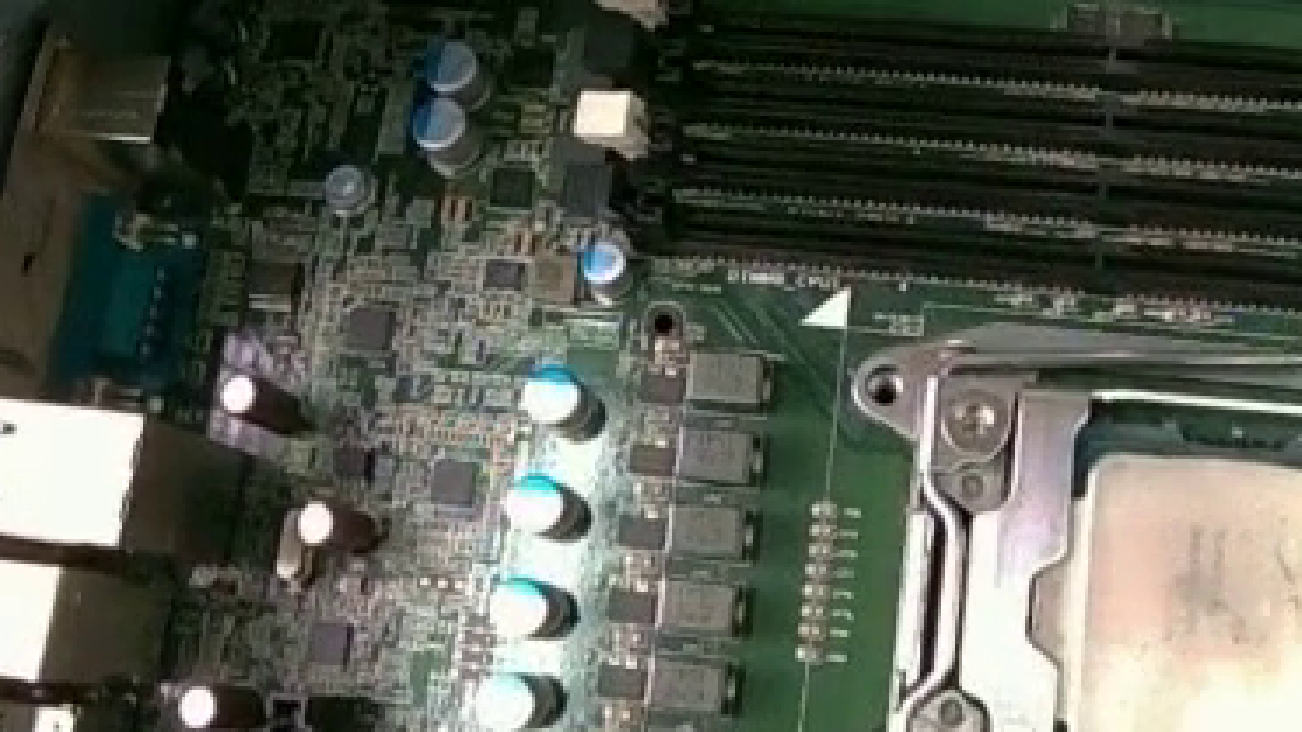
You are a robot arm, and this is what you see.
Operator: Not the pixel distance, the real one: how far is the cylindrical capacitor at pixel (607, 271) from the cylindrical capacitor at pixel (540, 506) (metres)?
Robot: ~0.033 m.
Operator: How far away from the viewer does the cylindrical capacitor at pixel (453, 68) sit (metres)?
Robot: ~0.200 m.
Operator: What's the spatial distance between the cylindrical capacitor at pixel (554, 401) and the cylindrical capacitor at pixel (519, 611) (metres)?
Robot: ~0.028 m.
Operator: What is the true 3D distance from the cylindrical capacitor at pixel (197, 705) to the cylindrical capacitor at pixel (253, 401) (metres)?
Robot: ~0.041 m.
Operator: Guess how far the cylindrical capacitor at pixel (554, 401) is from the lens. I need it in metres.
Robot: ~0.188 m.
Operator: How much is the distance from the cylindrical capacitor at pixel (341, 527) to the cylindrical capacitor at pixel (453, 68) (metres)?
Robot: ~0.067 m.
